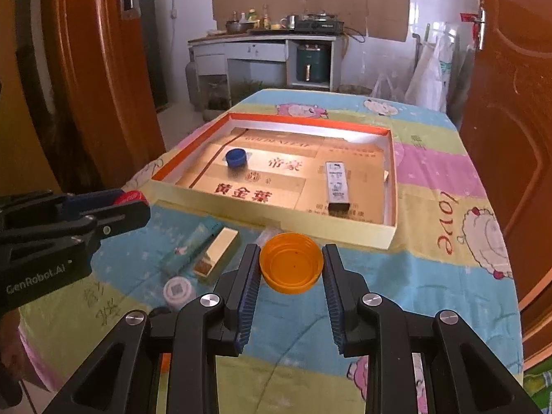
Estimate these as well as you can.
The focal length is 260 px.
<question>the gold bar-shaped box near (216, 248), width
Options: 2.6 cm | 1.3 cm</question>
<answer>2.6 cm</answer>
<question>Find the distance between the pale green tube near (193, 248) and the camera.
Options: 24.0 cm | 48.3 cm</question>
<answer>24.0 cm</answer>
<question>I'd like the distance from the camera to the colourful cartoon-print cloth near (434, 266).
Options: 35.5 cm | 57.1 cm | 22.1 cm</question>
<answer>22.1 cm</answer>
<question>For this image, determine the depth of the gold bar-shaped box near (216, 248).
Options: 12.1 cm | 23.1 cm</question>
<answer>23.1 cm</answer>
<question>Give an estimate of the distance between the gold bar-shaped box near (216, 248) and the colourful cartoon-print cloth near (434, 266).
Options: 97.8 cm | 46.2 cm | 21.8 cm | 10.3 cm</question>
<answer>21.8 cm</answer>
